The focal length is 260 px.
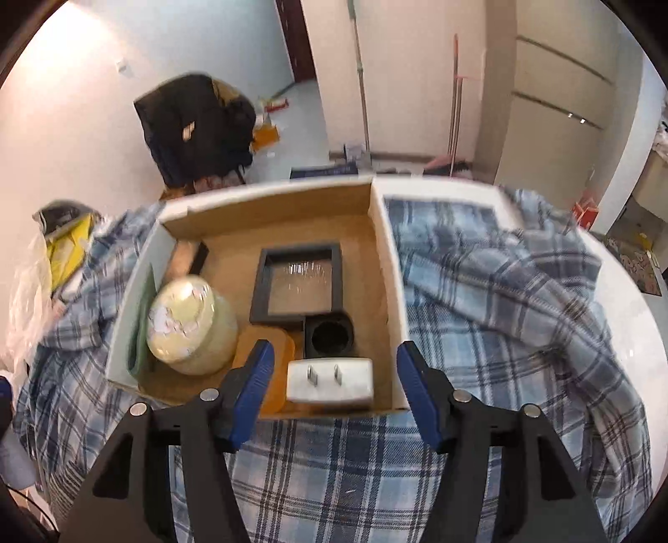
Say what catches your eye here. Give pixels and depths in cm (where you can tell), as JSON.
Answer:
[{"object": "orange block", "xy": [280, 359]}, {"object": "small black cup", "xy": [329, 336], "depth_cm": 14.9}, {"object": "blue plaid cloth", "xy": [501, 301], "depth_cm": 16.2}, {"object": "white plug adapter", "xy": [329, 380], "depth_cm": 12.3}, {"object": "round cream tin", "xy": [188, 326], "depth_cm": 15.2}, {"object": "cardboard box", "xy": [385, 233], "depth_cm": 17.8}]

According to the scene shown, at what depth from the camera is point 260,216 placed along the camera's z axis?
24.1 cm

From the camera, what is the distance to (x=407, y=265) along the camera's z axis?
20.7 centimetres

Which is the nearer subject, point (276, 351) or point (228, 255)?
point (276, 351)

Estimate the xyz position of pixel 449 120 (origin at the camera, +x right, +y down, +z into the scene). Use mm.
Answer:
(659, -896, 1147)

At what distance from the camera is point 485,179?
109.3 cm

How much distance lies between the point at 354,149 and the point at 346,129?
150 millimetres

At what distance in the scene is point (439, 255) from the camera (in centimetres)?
20.4

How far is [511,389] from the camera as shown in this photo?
0.464 feet

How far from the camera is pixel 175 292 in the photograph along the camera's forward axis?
0.549 ft

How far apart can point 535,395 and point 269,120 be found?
93.56 inches

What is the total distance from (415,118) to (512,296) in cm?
144.3

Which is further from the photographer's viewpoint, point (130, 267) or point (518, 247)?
point (130, 267)

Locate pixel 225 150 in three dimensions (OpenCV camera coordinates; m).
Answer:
(-0.570, -0.682, 1.159)

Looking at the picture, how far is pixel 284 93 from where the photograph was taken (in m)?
2.963

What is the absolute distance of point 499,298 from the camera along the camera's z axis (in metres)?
0.164

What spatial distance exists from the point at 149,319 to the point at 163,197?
5.903ft

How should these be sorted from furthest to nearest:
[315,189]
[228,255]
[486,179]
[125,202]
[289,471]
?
[125,202] → [486,179] → [228,255] → [315,189] → [289,471]
